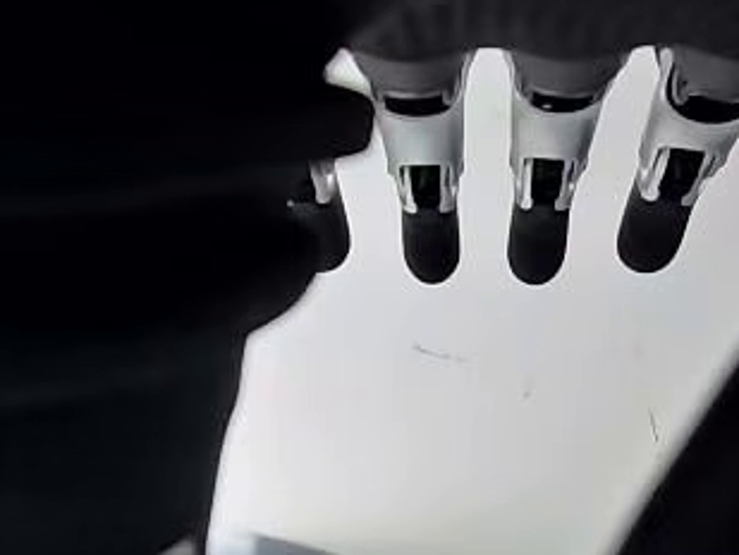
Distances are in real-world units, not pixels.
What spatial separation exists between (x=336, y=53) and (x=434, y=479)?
579mm

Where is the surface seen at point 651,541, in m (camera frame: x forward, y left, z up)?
(0.056, -0.024, -0.022)

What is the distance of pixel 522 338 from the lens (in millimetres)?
563

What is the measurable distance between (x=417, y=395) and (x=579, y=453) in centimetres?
14.2

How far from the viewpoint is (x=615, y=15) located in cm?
7.6

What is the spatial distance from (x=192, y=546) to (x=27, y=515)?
0.054 ft

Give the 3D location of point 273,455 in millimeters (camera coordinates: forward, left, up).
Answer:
(647, 86, -162)

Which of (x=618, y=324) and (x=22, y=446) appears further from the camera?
(x=618, y=324)

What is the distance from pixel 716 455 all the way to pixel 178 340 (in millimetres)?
45

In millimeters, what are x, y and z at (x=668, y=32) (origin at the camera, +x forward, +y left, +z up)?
(80, -32, 26)

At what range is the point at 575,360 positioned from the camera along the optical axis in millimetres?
554

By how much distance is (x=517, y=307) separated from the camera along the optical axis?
56.0 centimetres

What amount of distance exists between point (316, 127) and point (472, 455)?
0.56 meters

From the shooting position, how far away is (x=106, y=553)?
2.51 inches

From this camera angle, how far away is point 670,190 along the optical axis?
0.538ft

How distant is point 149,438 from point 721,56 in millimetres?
75

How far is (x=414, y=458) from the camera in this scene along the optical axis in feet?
2.00

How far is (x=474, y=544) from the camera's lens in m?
0.60

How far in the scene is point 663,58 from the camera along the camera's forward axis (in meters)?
0.13
